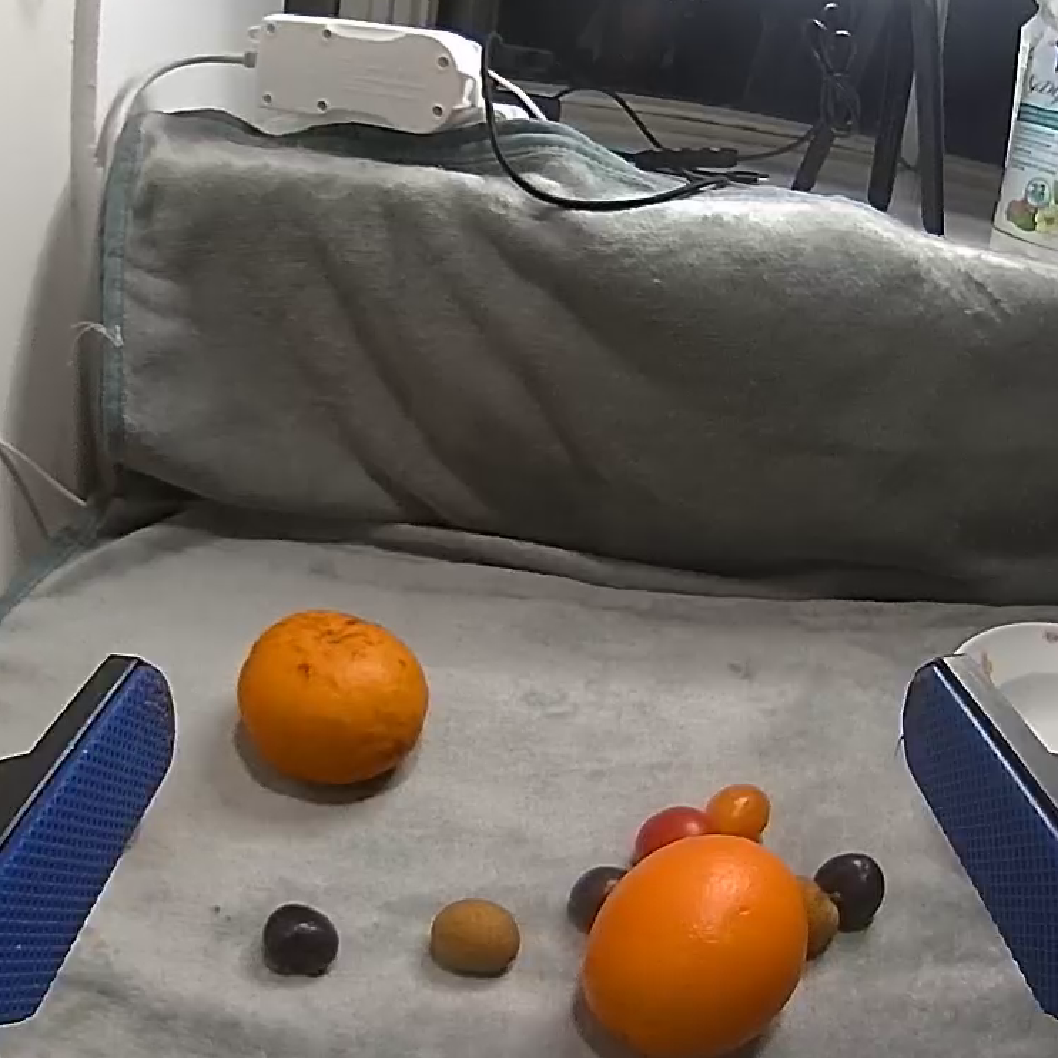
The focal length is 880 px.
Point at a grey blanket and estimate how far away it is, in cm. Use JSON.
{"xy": [757, 378], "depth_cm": 40.7}
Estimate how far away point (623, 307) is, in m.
0.398
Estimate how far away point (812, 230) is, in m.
0.403
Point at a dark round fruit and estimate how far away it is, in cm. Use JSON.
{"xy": [853, 880], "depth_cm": 26.1}
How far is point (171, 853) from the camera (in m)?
0.261
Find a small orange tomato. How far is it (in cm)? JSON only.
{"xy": [742, 809], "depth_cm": 29.5}
